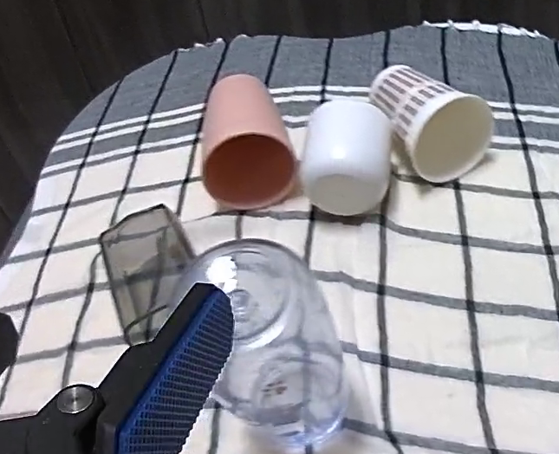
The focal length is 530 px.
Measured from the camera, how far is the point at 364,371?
31.9 centimetres

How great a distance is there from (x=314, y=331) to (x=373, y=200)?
17.7 centimetres

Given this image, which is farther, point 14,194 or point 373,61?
point 14,194

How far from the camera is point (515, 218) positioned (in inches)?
14.23

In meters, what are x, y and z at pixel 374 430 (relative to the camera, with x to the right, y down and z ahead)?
(0.049, 0.118, 0.290)

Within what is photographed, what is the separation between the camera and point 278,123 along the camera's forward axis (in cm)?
40.6

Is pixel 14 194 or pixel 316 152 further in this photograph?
pixel 14 194

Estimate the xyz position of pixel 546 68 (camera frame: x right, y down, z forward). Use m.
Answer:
(0.259, -0.153, 0.459)

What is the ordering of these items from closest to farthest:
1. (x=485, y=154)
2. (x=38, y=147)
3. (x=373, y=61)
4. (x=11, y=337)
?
(x=11, y=337), (x=485, y=154), (x=373, y=61), (x=38, y=147)

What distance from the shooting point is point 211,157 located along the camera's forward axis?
0.402 metres

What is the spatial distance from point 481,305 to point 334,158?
0.140 m

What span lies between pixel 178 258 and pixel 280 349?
0.493 feet

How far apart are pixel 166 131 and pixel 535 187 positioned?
1.143 feet

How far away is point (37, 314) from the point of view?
0.402 m

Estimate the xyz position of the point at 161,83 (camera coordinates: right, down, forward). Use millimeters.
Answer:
(-139, -156, 584)

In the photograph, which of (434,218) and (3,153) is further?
(3,153)

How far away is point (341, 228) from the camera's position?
0.396 m

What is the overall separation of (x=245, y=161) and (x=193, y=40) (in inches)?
33.05

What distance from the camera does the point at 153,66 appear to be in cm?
61.3

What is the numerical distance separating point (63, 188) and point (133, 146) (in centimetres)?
8.3

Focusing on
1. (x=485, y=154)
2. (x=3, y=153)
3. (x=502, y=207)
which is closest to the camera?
(x=502, y=207)

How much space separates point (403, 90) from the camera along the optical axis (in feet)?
1.293

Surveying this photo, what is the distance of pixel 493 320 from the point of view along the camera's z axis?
0.317 m
